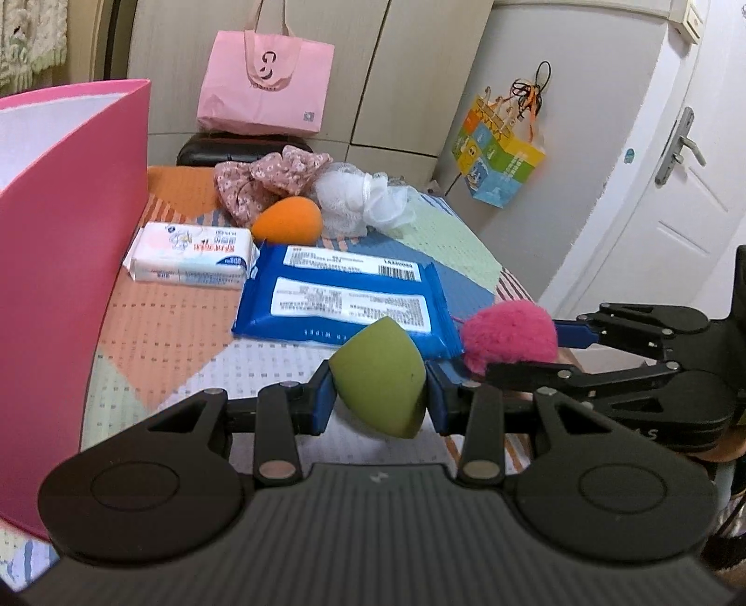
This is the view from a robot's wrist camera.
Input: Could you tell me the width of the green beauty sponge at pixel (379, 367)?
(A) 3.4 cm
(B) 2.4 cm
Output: A
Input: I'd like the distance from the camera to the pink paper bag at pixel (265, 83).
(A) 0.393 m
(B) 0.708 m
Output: B
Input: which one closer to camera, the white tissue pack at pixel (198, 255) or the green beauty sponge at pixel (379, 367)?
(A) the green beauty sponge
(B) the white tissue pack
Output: A
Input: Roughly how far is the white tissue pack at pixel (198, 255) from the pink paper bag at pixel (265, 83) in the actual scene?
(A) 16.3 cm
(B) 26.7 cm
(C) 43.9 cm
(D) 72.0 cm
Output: D
